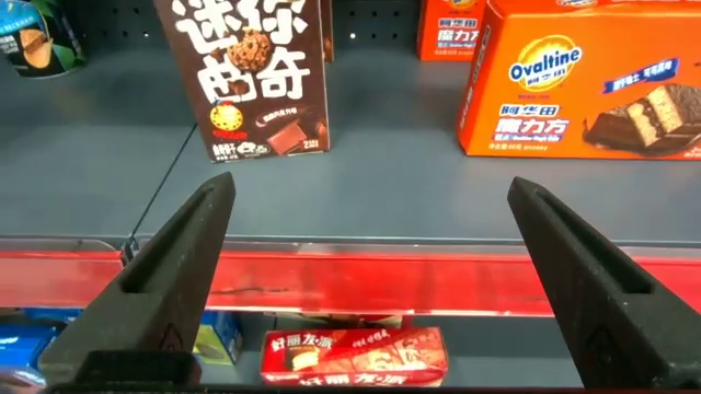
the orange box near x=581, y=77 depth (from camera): 22.9 centimeters
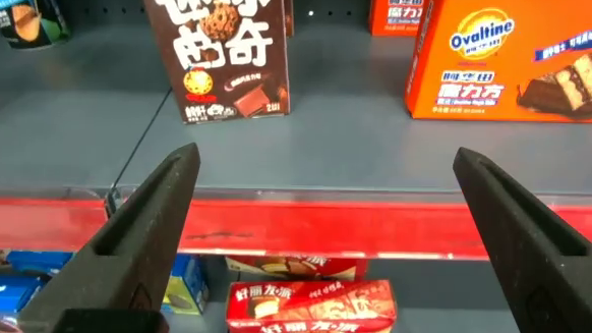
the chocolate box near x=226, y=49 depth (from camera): 23.9 centimeters
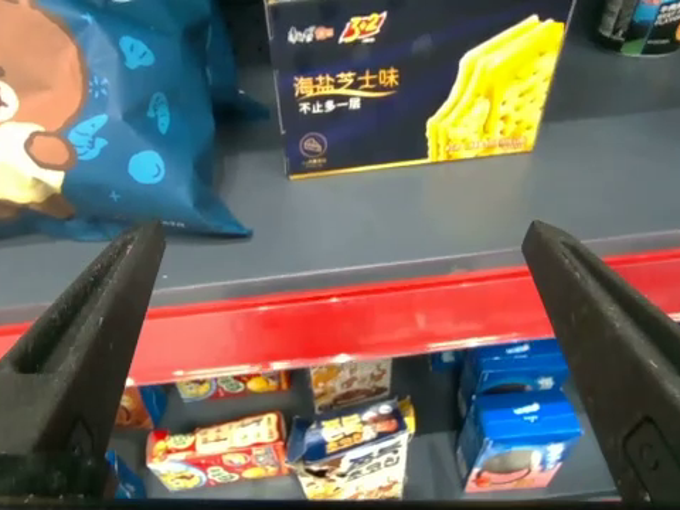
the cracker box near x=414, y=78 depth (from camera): 27.2 centimeters
